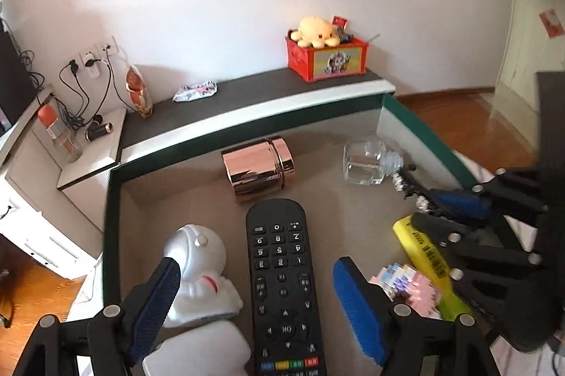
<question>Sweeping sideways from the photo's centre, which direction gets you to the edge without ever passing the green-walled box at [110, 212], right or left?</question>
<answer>Right.</answer>
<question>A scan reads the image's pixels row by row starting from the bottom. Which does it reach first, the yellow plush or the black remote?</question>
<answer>The black remote.</answer>
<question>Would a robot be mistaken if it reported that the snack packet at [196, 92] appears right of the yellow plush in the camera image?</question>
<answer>Yes.</answer>
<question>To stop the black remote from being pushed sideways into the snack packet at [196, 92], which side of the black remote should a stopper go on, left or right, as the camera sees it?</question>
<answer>Left.</answer>
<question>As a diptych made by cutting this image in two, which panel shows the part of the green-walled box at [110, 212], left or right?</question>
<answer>Left.</answer>
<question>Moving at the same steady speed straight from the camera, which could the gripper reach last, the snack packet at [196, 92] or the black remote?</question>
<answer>The snack packet.</answer>
